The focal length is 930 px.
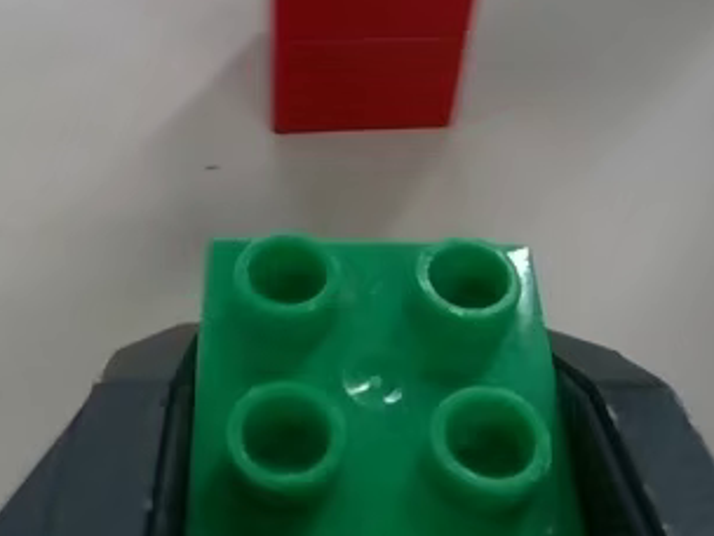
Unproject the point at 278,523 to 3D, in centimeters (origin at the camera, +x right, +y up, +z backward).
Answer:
(-0.6, -1.9, -6.8)

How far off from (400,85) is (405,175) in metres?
0.015

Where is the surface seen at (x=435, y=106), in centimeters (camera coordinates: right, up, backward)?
(1.3, 2.7, -15.9)

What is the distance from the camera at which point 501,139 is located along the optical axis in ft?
0.524

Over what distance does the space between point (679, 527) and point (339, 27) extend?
0.104 meters

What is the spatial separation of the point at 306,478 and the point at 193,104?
0.360ft

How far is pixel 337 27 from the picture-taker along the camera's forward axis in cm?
14.7

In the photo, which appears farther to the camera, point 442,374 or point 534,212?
point 534,212

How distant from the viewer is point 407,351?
0.078 m

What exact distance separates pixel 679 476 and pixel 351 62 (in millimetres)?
101

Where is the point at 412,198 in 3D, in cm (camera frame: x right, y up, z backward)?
(0.9, 1.1, -15.1)

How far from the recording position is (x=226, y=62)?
17.2 centimetres

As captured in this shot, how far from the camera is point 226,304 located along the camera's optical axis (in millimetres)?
80

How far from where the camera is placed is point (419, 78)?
155mm

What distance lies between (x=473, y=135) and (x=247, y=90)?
0.041m

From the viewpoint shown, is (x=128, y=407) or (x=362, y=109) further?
(x=362, y=109)

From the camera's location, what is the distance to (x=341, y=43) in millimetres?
149

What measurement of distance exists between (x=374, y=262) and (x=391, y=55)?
0.076 metres

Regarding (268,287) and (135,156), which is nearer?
(268,287)

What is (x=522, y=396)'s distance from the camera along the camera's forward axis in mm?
76

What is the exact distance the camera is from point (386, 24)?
14.7 centimetres
